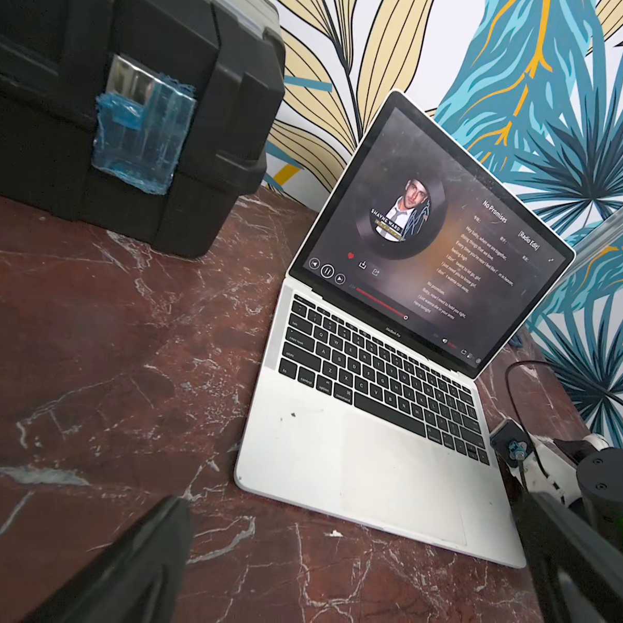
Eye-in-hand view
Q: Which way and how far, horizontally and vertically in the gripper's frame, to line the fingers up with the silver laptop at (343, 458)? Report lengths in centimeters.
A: Go 1.0 cm left and 14.9 cm down.
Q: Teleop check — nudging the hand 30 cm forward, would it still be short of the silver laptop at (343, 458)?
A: no
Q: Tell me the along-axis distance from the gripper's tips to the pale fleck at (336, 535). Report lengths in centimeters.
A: 9.9 cm or so.
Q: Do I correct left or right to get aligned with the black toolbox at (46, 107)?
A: Left, as far as I can tell.
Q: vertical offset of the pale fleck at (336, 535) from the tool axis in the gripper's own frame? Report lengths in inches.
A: Move the gripper 6.7 in down.
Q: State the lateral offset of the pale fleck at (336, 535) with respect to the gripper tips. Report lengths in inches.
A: My estimate is 0.6 in left.
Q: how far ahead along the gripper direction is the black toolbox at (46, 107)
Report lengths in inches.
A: Roughly 7.0 in.
